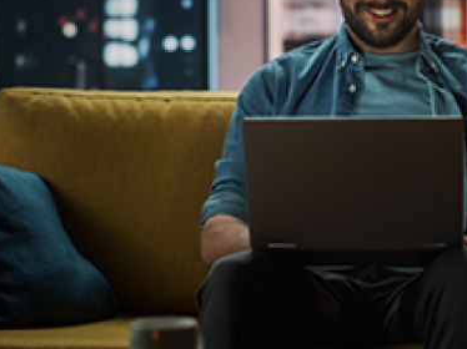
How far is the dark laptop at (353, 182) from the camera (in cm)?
153.2
